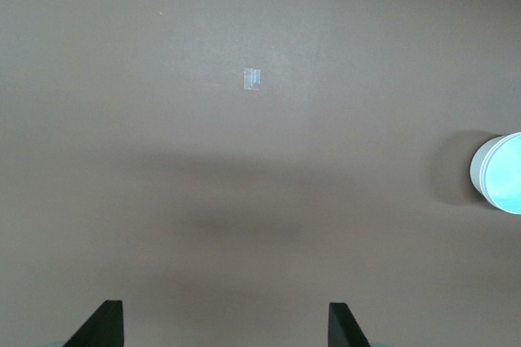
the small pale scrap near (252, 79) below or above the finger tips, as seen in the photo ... above
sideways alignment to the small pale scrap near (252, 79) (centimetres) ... 1.4 right
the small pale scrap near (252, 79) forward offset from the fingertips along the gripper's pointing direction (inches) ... 14.4
